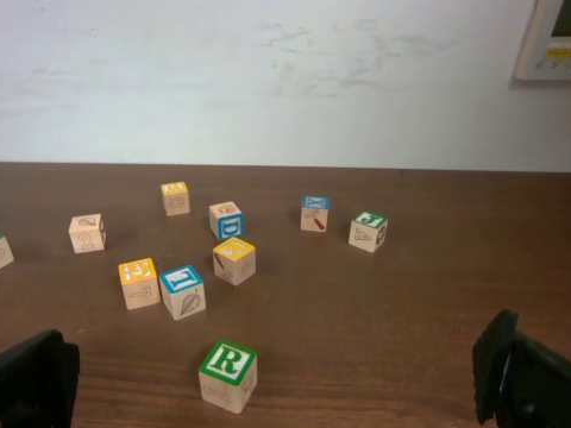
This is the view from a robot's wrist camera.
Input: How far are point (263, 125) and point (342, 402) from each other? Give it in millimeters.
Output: It comes to 423 mm.
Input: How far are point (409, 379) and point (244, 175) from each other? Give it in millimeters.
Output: It comes to 386 mm.
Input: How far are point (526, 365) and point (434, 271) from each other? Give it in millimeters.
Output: It comes to 343 mm.
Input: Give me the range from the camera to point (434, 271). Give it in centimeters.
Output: 40.4 cm or so.
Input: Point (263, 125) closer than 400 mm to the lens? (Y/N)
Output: N
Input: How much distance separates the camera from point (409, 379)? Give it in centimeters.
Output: It's about 29.0 cm away.
